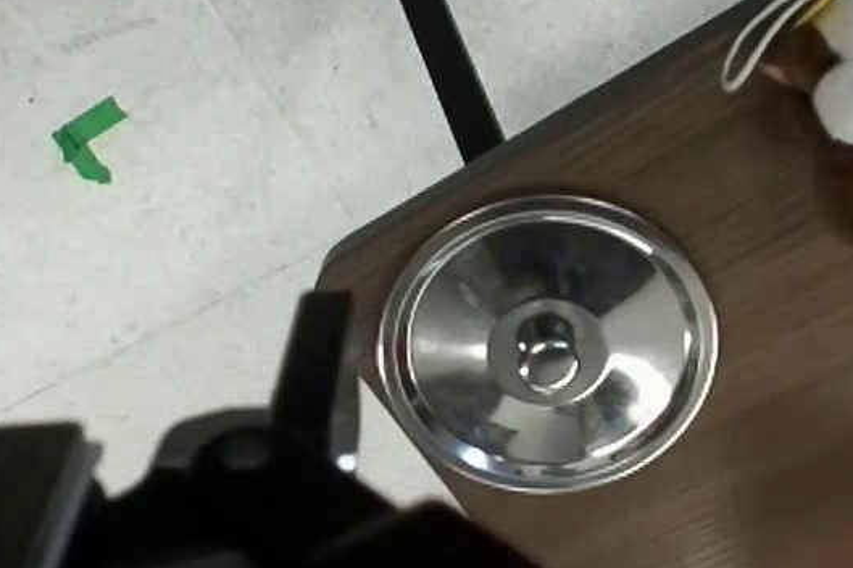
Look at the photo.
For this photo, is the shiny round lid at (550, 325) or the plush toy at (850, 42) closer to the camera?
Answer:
the plush toy
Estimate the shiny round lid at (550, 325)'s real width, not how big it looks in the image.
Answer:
10.0 cm
